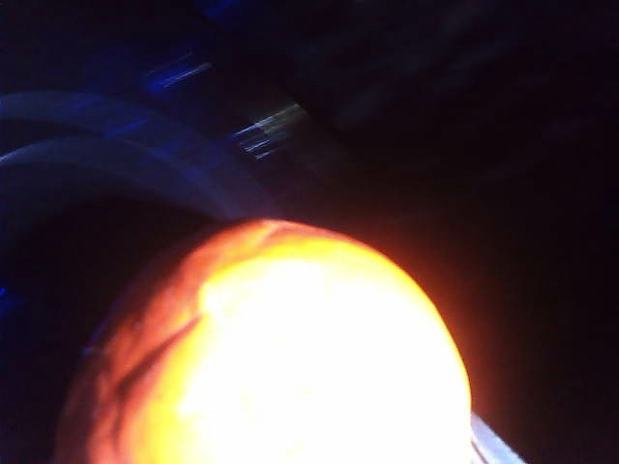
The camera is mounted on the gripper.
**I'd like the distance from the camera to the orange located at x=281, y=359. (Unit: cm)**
9.0

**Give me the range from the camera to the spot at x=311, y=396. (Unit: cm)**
8.8

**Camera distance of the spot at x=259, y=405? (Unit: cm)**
8.5

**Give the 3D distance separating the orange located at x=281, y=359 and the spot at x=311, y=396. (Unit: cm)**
0.9

